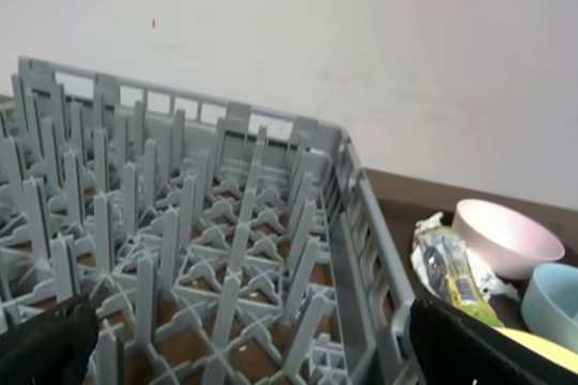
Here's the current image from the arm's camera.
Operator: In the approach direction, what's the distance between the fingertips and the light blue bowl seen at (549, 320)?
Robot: 16.4 centimeters
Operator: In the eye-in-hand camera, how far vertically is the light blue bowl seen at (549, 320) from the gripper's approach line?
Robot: down: 17.4 centimeters
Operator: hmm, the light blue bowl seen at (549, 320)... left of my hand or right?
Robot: right
